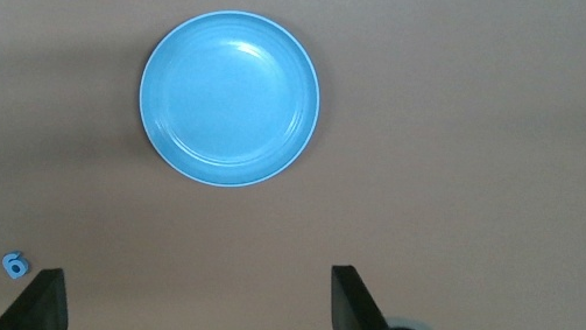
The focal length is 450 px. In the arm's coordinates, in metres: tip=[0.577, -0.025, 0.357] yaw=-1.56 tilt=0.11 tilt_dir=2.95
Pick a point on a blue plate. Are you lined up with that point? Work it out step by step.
Blue plate: at (231, 96)
Spot straight below the gripper: (223, 93)
Error right in the picture: about 0.009 m
Error up in the picture: about -0.004 m
Picture right, in the arm's axes = (cos(yaw), sin(yaw)) = (cos(-1.56), sin(-1.56)) = (0.011, -1.000)
Picture up, in the arm's axes = (-sin(yaw), cos(yaw)) = (1.000, 0.011)
Move = error right * picture right + error up * picture up = 0.009 * (0.011, -1.000) + (-0.004) * (1.000, 0.011) = (-0.004, -0.009) m
New position = tip + move = (0.577, -0.025) + (-0.004, -0.009) = (0.573, -0.034) m
Length of the move = sqrt((-0.004)^2 + (-0.009)^2) = 0.010 m
Lined up (within 0.02 m)? 0.010 < 0.02, so yes
